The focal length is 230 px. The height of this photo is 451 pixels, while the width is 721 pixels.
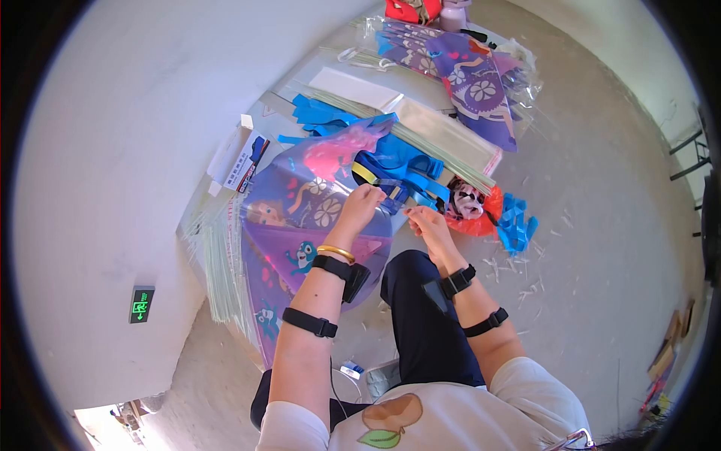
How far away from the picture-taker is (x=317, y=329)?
292 millimetres

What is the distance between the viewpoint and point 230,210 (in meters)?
0.752

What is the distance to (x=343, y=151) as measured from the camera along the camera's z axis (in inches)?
20.84

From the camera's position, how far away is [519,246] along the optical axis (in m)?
0.912

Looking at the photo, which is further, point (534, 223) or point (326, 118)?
point (534, 223)

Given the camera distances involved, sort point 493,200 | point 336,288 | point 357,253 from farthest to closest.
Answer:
point 493,200 > point 357,253 > point 336,288

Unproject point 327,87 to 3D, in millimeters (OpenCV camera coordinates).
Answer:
(-146, -507, 712)

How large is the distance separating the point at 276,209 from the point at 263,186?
0.111m

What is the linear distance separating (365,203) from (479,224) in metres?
0.663

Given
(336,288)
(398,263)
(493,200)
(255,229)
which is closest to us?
(336,288)

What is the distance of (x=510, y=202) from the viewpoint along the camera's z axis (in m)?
0.934

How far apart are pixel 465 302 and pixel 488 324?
2.41 inches

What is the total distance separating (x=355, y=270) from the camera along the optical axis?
383 mm

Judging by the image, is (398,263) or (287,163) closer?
(398,263)

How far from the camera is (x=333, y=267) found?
34.0 centimetres

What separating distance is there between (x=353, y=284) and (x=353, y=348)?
0.846 meters

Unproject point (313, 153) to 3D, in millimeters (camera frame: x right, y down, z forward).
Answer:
(-147, -201, 587)

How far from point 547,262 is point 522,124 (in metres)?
0.711

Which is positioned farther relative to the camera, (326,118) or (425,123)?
(326,118)

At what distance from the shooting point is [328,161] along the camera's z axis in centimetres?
54.6

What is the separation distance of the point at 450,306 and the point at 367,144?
1.481 ft

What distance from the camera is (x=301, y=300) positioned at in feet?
1.027

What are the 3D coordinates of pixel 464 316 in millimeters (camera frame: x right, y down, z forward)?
(176, 161, 376)
